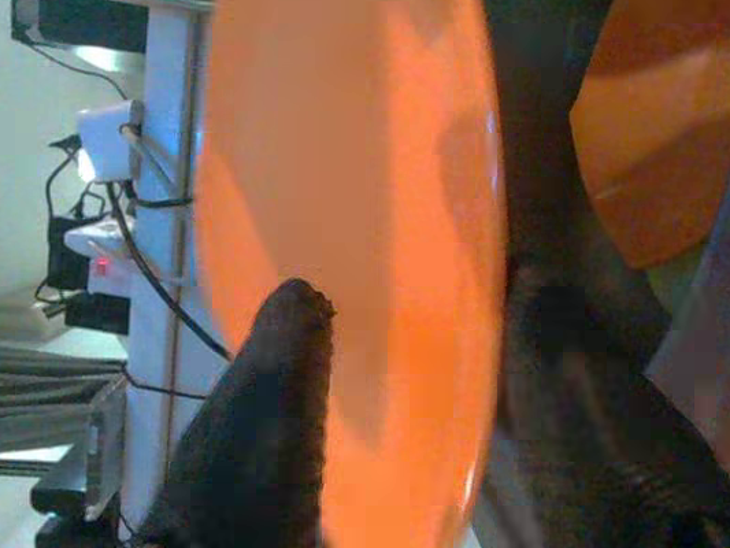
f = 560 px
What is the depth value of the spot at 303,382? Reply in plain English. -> The z-distance from the camera to the spot at 303,382 is 3.0 inches.
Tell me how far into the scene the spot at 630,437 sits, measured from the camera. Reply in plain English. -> The spot at 630,437 sits 2.4 inches from the camera.
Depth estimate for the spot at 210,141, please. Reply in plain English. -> Measured from the camera, the spot at 210,141 is 10.2 inches away.
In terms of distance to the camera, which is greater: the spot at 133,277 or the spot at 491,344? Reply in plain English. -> For the spot at 133,277 versus the spot at 491,344, the deeper object is the spot at 133,277.
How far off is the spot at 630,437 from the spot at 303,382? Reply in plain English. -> The distance separating the spot at 303,382 and the spot at 630,437 is roughly 1.6 inches.
